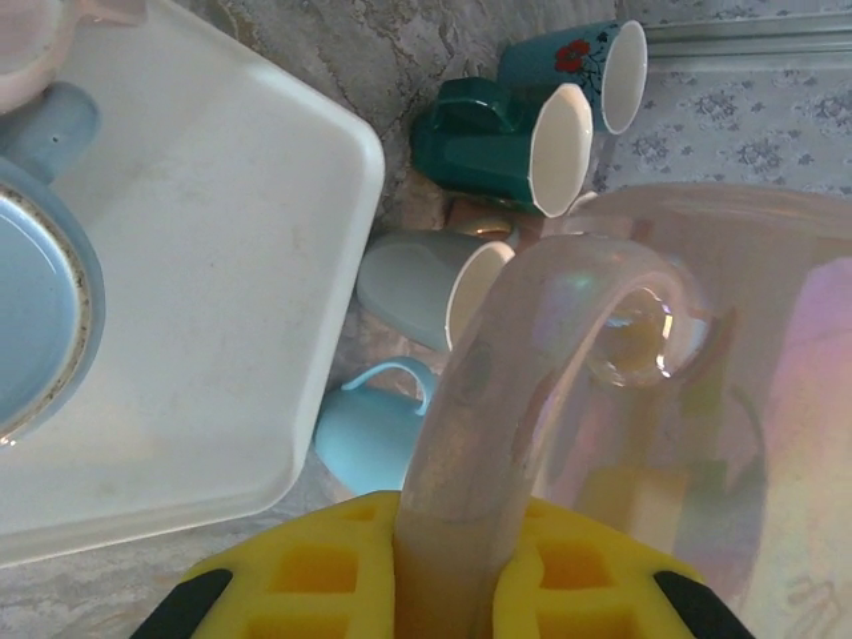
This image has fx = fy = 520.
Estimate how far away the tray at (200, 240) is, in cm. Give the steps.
Actual size ≈ 27.8 cm
Opposite edges: (157, 533), (235, 41)
Size in the image = √((235 − 157)² + (533 − 41)²) = 498 px
Depth = focal length × actual size ÷ size in the image = 520 × 27.8 ÷ 498 = 29.0 cm
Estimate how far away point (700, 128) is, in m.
0.661
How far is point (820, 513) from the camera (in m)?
0.128
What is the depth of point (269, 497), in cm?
36.2
